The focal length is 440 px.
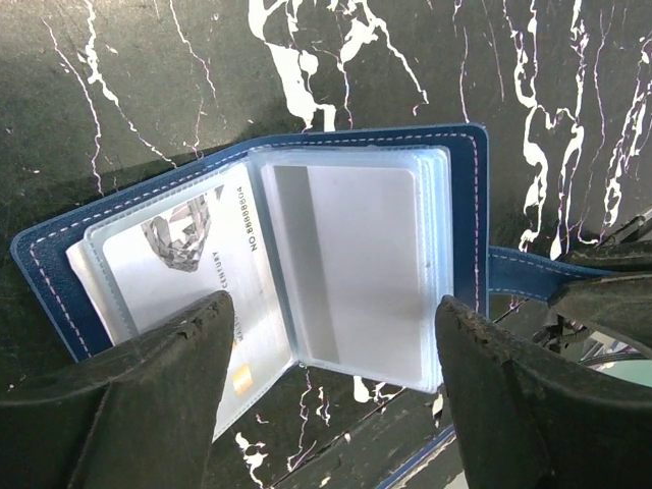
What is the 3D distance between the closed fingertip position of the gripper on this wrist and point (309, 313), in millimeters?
22

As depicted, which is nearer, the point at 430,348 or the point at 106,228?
the point at 106,228

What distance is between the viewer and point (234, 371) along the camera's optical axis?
160 millimetres

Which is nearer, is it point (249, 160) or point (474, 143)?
point (474, 143)

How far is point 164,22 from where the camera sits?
0.131 meters

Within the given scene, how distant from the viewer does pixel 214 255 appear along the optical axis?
5.68 inches

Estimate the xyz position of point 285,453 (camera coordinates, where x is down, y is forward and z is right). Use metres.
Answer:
(0.104, 0.219, -0.020)

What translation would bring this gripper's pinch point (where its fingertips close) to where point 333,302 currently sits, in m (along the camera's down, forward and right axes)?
(0.002, 0.010, 0.001)

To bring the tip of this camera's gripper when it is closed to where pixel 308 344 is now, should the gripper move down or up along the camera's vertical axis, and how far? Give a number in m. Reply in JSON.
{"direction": "down", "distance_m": 0.021}

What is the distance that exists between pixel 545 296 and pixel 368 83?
0.345 feet

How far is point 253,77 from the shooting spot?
5.96 inches

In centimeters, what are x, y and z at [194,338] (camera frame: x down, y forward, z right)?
(2.3, 11.0, -3.3)

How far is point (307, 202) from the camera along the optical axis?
14.6 cm

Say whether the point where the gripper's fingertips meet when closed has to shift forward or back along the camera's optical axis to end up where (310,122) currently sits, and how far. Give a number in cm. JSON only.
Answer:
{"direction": "forward", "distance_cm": 1.9}

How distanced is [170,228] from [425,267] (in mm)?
77

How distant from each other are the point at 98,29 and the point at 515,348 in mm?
136

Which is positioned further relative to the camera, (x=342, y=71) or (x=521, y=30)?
(x=521, y=30)

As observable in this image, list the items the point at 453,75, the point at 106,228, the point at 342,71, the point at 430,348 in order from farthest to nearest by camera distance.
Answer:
the point at 453,75, the point at 342,71, the point at 430,348, the point at 106,228

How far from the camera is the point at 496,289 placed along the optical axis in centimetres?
14.5

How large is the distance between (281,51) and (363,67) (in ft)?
0.118

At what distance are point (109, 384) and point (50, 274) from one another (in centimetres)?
6.1

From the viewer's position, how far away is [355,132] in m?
0.140

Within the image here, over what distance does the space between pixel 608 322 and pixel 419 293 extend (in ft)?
0.192

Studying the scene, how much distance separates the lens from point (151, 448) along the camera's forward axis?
8.5cm

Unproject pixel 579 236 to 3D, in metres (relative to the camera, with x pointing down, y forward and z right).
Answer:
(-0.006, 0.322, 0.190)

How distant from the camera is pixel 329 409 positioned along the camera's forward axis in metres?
0.225

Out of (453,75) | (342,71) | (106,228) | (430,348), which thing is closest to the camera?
(106,228)
